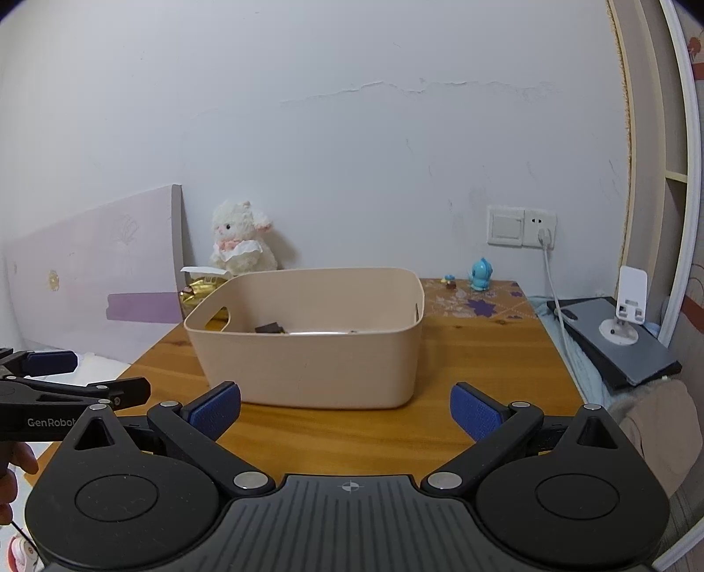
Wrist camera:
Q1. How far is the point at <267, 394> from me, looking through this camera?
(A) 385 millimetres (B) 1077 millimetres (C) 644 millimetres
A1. (A) 385 millimetres

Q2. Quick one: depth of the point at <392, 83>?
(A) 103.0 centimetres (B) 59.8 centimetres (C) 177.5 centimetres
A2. (B) 59.8 centimetres

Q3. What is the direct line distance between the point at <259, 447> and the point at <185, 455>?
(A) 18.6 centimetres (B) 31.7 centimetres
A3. (B) 31.7 centimetres

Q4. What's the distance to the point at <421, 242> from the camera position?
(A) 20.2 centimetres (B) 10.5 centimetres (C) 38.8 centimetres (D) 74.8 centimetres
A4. (D) 74.8 centimetres

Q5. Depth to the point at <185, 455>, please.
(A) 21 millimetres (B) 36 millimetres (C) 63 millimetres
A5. (C) 63 millimetres

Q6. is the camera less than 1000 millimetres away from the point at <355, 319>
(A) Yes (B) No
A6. (A) Yes

